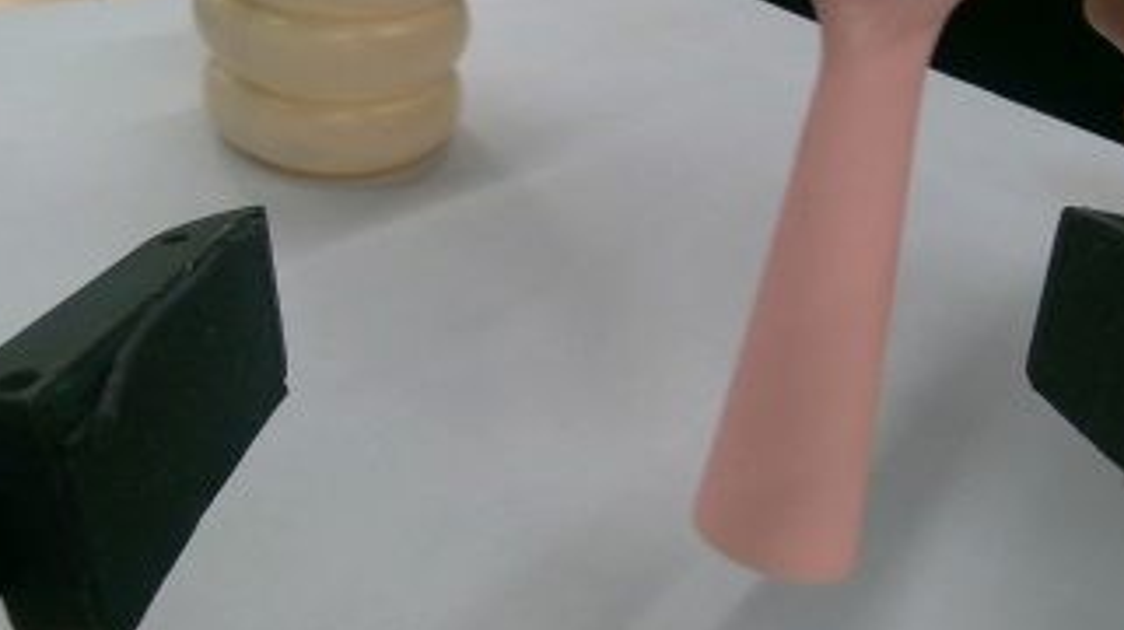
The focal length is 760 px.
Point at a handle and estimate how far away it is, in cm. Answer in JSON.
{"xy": [782, 491], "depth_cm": 14.2}
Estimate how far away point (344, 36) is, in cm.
26.5
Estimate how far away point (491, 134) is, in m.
0.35
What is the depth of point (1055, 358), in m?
0.09
